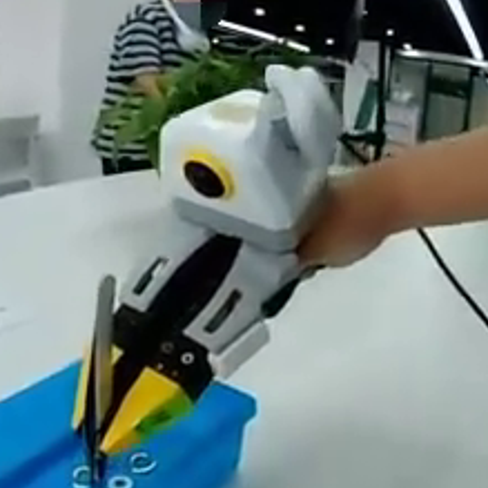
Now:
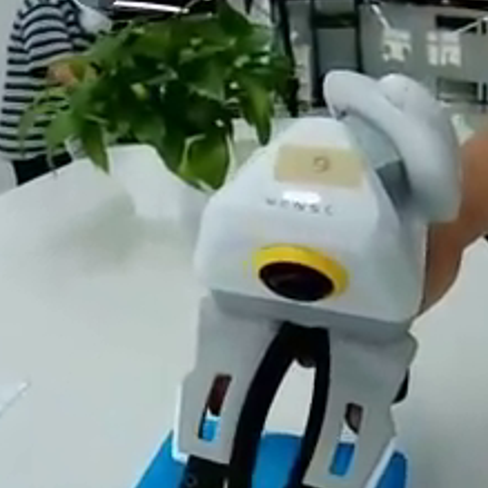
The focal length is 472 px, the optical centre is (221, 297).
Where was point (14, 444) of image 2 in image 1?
[12, 347]
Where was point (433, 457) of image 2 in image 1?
[316, 437]
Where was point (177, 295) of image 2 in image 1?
hidden
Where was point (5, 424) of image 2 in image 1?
[12, 334]
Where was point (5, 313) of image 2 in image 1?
[46, 266]
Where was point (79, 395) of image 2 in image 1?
[74, 329]
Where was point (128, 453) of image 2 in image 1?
hidden
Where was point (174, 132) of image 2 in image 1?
hidden
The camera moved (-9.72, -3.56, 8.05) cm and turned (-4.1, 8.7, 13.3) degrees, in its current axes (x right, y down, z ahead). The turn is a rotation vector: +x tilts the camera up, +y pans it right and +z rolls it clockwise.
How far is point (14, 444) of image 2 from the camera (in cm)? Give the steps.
Same point in image 1: (12, 347)
Lens distortion: too large to triangulate
Estimated depth ≈ 30.8 cm
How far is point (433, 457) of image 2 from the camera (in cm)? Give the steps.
Same point in image 1: (316, 437)
Lens distortion: too large to triangulate
Estimated depth ≈ 26.6 cm
